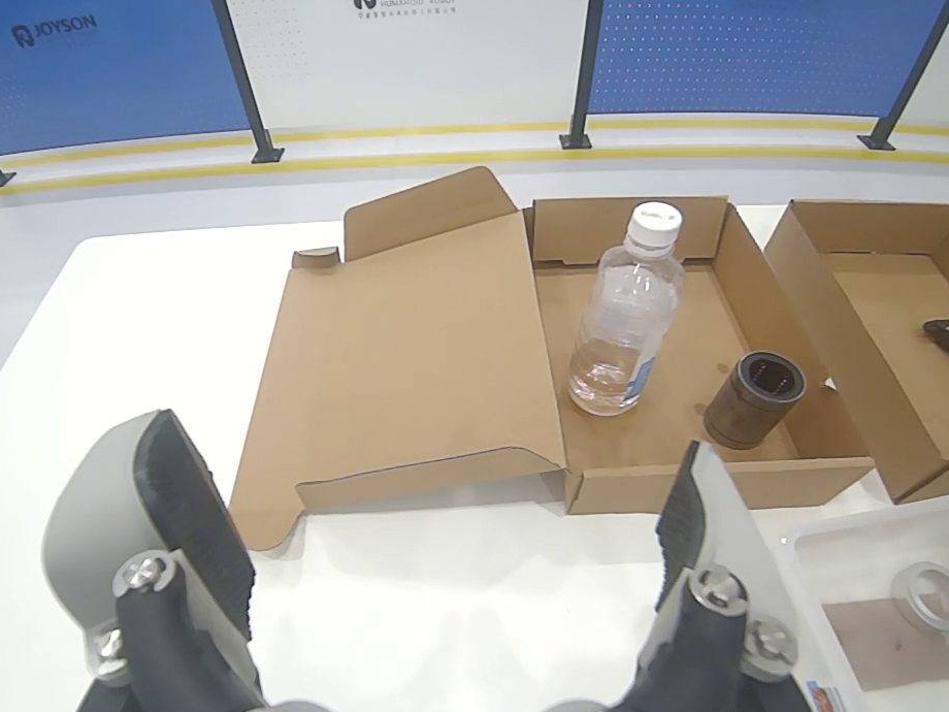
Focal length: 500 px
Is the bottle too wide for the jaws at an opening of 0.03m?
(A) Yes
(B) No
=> A
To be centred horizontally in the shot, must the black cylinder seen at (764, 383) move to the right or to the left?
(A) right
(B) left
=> B
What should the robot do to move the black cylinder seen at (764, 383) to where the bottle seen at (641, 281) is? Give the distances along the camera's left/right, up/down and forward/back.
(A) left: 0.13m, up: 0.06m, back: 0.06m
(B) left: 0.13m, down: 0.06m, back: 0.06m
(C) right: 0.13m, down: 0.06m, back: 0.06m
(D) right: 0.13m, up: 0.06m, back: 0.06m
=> A
